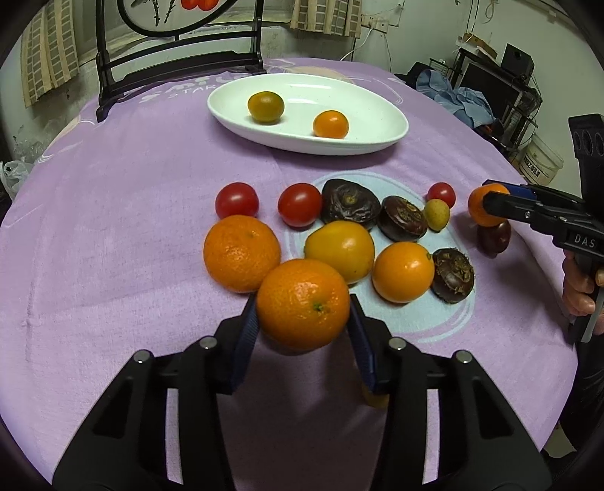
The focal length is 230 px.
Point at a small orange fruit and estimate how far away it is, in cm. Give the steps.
Position in the image: (242, 249)
Edge pixels: (215, 280), (264, 223)
Apparent size = sqrt((264 - 215)^2 + (280 - 223)^2) = 75 px
Physical size ≈ 4.0 cm
Distance = focal length * physical size / apparent size = 230 * 4.0 / 75 = 12.3 cm
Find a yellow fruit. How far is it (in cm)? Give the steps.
Position in the image: (342, 244)
Edge pixels: (316, 230), (372, 265)
Apparent size = sqrt((372 - 316)^2 + (265 - 230)^2) = 66 px
Physical size ≈ 3.8 cm
Distance = focal length * physical size / apparent size = 230 * 3.8 / 66 = 13.2 cm
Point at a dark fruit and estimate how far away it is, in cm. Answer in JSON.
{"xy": [453, 271], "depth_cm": 13.3}
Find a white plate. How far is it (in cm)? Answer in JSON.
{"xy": [378, 123], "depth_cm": 28.1}
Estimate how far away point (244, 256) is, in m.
0.11
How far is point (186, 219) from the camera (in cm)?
15.6
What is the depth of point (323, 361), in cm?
11.2
